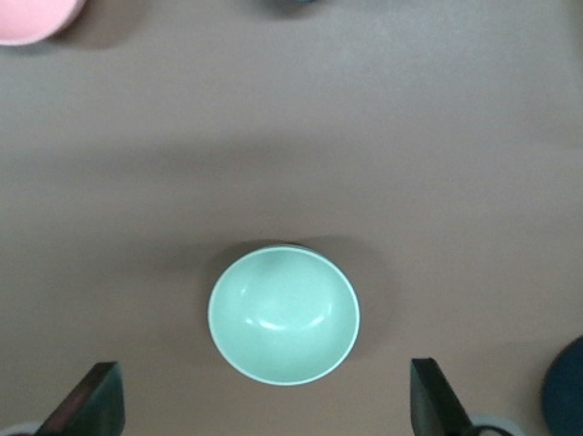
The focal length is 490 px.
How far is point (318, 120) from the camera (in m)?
0.448
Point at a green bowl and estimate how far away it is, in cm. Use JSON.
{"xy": [285, 306], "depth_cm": 48.5}
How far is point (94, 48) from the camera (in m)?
0.442
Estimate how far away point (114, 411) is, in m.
0.144
